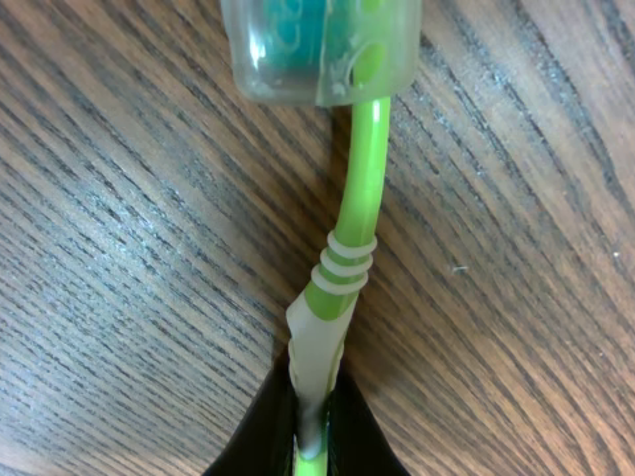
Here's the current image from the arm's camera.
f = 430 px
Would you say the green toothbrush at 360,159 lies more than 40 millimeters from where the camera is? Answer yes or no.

yes

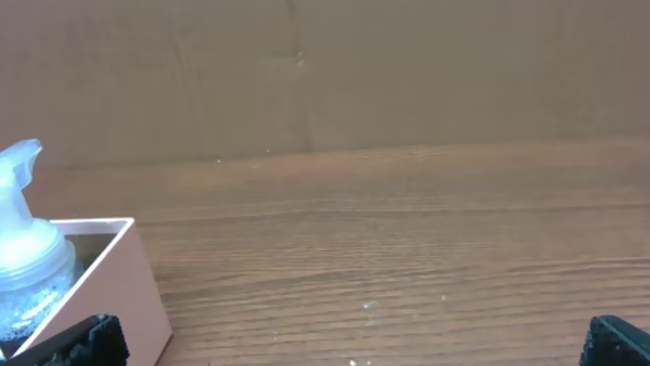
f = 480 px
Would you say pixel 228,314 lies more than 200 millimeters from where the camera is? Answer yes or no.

yes

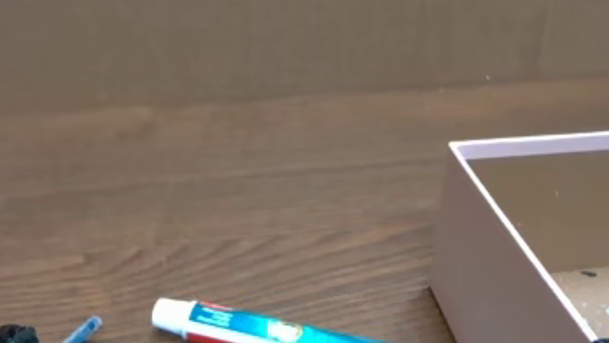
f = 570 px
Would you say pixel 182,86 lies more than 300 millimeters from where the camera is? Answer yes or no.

yes

